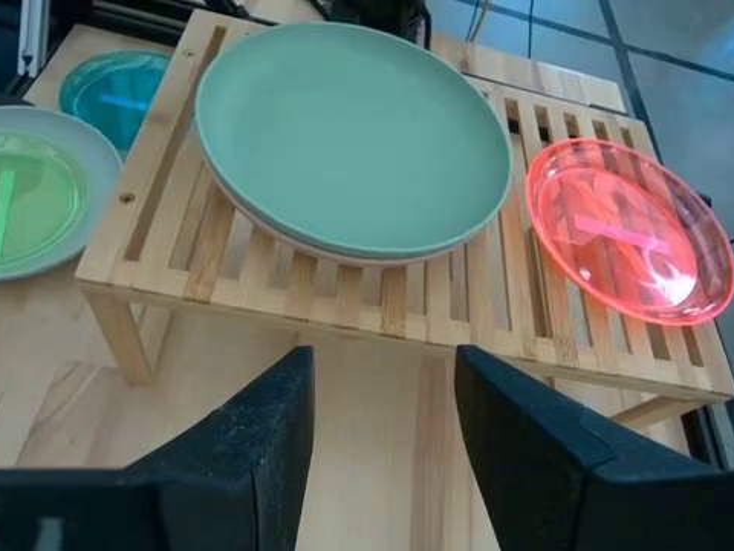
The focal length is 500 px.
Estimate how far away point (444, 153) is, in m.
0.288
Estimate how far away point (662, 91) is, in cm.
242.2
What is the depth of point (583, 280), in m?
0.304
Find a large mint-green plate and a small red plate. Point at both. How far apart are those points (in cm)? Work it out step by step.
Large mint-green plate: pixel (352, 132), depth ≈ 28.8 cm
Small red plate: pixel (630, 231), depth ≈ 33.9 cm
Offset in the image plane ≈ 20.0 cm
Depth offset = 33.9 - 28.8 = 5.1 cm
Straight-line distance = √(offset in the image plane² + depth offset²) = √(20.0² + 5.1²) = 20.6 cm
